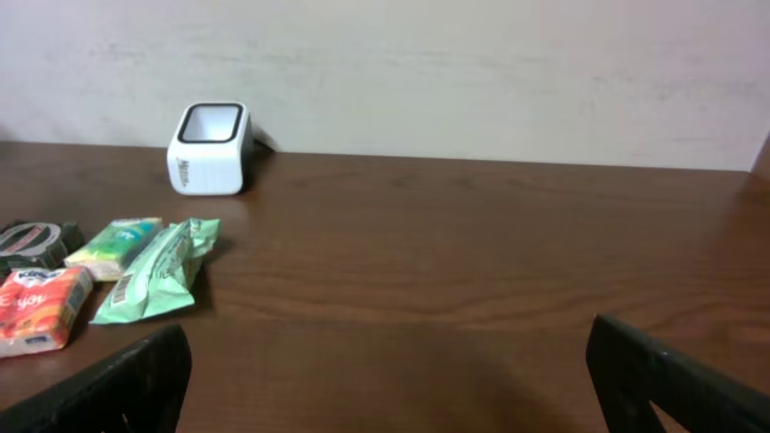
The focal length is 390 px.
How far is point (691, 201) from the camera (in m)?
0.51
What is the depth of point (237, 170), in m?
0.47
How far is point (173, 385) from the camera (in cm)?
8.6
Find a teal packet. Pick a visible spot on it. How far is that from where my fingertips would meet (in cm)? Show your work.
Where the fingertips would meet: pixel (380, 358), depth ≈ 9.5 cm
Teal packet: pixel (150, 292), depth ≈ 29.8 cm
Ahead = object depth − fingertip depth = 29.8 − 9.5 = 20.3 cm
Right of the fingertips ≈ -17.7 cm
Down from the fingertips ≈ 2.5 cm
Distance = √(ahead² + right² + down²) = √(20.3² + (-17.7)² + 2.5²) = 27.0 cm
